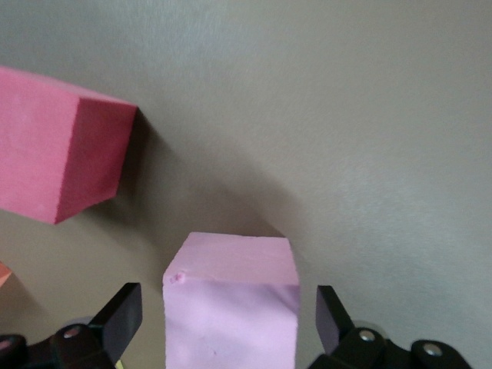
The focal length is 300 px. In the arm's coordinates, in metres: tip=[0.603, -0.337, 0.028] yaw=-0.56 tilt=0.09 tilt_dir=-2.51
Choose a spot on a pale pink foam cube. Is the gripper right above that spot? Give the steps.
Pale pink foam cube: pixel (232, 304)
Spot straight below the gripper: (229, 300)
Gap right in the image ≈ 0.005 m
Gap up in the image ≈ 0.020 m
Image right, in the arm's axes = (cos(yaw), sin(yaw)) = (cos(-0.56), sin(-0.56)) = (0.847, -0.531)
Image up, in the arm's axes = (-sin(yaw), cos(yaw)) = (0.531, 0.847)
Move = gap right × image right + gap up × image up = 0.005 × (0.847, -0.531) + 0.020 × (0.531, 0.847) = (0.015, 0.014) m
New position = tip + move = (0.603, -0.337) + (0.015, 0.014) = (0.618, -0.323) m
Distance to move = √(0.015² + 0.014²) = 0.021 m
Lined up (within 0.02 m)? 0.021 ≥ 0.02, so no
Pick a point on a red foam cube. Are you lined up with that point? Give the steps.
Red foam cube: pixel (57, 150)
Spot straight below the gripper: (229, 300)
Gap right in the image ≈ -0.070 m
Gap up in the image ≈ 0.085 m
Image right, in the arm's axes = (cos(yaw), sin(yaw)) = (cos(-0.56), sin(-0.56)) = (0.847, -0.531)
Image up, in the arm's axes = (-sin(yaw), cos(yaw)) = (0.531, 0.847)
Move = gap right × image right + gap up × image up = -0.070 × (0.847, -0.531) + 0.085 × (0.531, 0.847) = (-0.014, 0.109) m
New position = tip + move = (0.603, -0.337) + (-0.014, 0.109) = (0.589, -0.228) m
Distance to move = √((-0.014)² + 0.109²) = 0.110 m
Lined up (within 0.02 m)? 0.110 ≥ 0.02, so no
